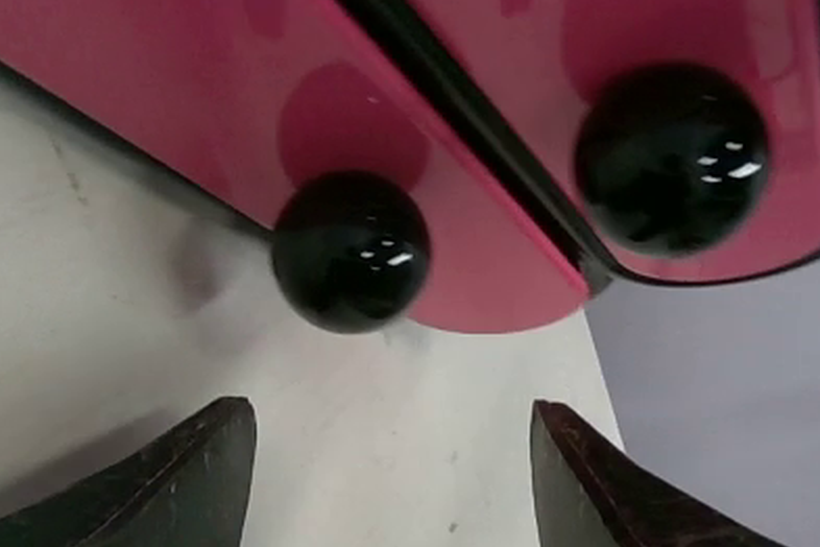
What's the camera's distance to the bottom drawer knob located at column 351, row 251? Its depth is about 142 mm.
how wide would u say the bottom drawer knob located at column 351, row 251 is Somewhere near 28 mm.
